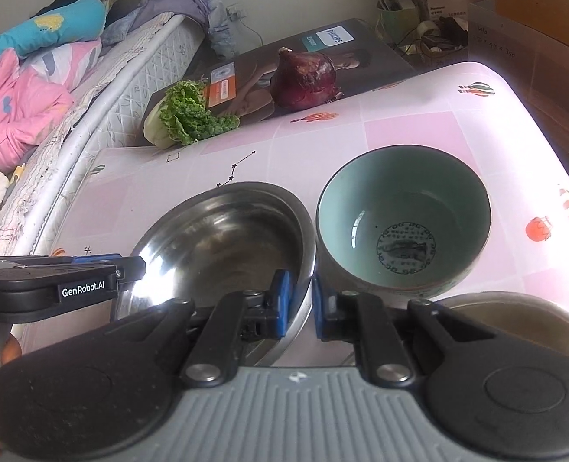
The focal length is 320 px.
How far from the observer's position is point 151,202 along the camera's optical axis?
0.36m

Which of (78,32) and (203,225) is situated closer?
(203,225)

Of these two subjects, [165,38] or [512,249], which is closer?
[512,249]

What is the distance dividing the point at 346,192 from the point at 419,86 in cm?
23.5

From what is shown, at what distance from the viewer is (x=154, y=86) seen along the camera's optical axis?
3.008 ft

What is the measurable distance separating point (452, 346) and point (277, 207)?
0.480ft

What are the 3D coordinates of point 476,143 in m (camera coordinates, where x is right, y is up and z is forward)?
(0.183, 0.081, 0.262)

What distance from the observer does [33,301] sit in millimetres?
108

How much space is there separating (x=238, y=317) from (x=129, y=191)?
373mm

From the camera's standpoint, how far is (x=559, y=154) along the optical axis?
1.945 ft

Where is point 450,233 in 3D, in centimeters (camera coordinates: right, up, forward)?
(11.7, -0.3, 20.9)

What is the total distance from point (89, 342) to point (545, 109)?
0.92 meters

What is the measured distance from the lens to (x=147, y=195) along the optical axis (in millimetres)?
374

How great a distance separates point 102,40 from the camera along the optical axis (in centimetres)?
97.9

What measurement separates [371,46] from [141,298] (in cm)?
57.4

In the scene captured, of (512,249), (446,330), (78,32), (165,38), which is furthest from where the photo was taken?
(165,38)

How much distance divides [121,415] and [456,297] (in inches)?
7.00

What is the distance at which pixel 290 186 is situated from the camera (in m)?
0.30

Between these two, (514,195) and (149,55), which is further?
(149,55)

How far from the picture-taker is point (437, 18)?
1044 millimetres

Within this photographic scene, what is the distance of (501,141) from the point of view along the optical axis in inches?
10.03

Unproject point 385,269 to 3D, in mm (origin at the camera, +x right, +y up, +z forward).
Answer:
(71, -28, 223)

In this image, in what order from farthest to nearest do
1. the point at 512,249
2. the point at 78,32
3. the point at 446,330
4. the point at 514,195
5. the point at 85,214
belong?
the point at 78,32 > the point at 85,214 > the point at 514,195 > the point at 512,249 > the point at 446,330
